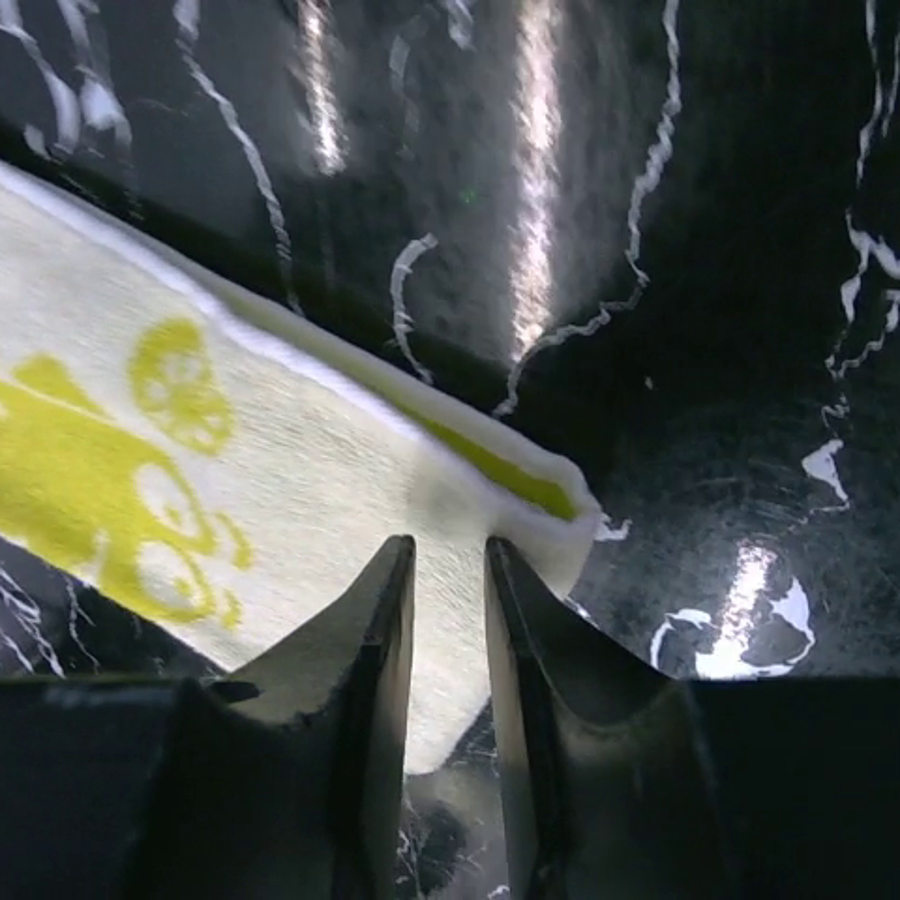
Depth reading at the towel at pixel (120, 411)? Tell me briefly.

About 169 mm from the camera.

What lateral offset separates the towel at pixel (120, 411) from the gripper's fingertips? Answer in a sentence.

That's 75 mm left.

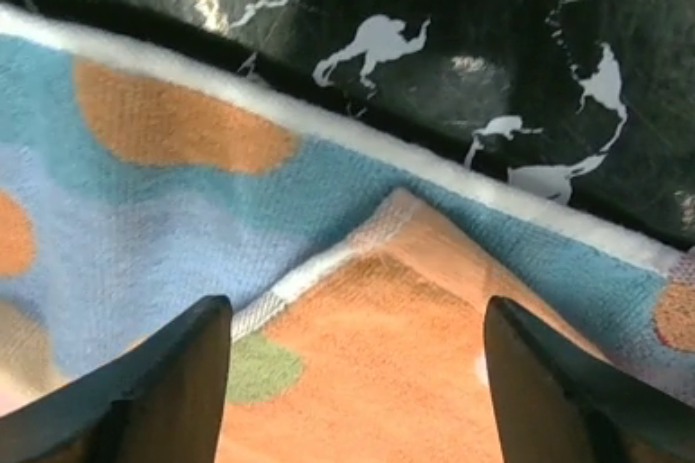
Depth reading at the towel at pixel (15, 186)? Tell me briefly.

About 159 mm from the camera.

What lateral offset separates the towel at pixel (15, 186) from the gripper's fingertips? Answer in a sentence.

That's 77 mm left.

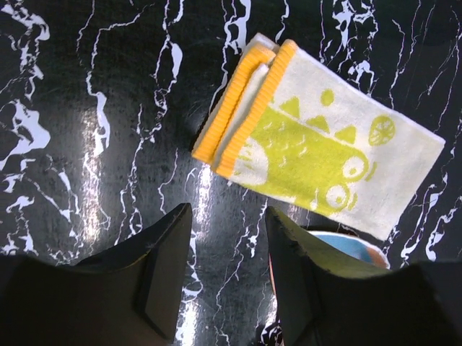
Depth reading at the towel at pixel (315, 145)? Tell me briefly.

About 272 mm from the camera.

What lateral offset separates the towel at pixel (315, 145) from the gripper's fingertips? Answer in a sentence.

That's 82 mm right.

